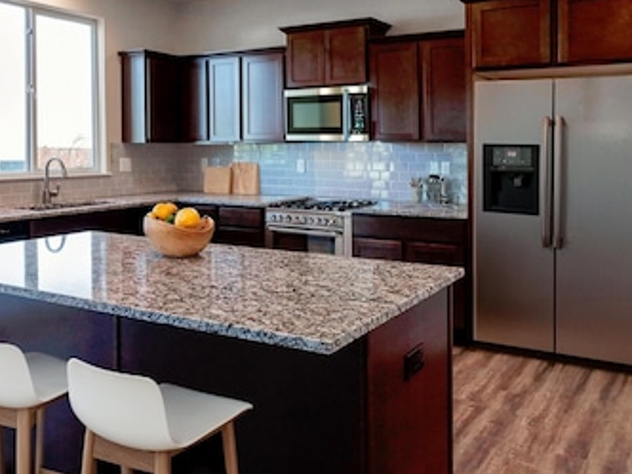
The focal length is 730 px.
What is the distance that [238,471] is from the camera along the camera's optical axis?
2.13m

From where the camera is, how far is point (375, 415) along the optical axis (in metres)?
1.97

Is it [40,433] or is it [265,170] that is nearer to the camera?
[40,433]

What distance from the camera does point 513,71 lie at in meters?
4.91

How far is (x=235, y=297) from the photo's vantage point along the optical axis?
2.12 m

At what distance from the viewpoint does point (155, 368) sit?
2.33 m

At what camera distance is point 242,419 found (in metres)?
2.14

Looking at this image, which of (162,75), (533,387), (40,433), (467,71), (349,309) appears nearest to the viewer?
(349,309)

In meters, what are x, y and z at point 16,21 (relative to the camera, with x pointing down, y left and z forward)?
(-1.57, 2.19, 5.57)

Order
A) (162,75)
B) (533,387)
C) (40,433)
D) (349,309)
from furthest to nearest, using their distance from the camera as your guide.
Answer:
(162,75)
(533,387)
(40,433)
(349,309)

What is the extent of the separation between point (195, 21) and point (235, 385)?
541 cm

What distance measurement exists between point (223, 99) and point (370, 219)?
1.94m

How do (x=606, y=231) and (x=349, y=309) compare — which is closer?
(x=349, y=309)

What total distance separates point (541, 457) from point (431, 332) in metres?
1.16

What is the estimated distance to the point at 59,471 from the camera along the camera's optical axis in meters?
2.67

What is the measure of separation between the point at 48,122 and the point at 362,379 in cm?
467

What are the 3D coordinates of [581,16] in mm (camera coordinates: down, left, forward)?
(-1339, -1621, 4522)

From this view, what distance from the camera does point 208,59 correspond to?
21.2 ft

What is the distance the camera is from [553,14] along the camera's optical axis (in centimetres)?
462

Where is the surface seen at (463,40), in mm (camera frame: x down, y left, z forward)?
(-1349, -1024, 5149)

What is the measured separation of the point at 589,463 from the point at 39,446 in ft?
7.25

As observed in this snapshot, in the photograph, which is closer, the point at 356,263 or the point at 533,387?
the point at 356,263

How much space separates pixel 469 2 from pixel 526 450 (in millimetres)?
3014
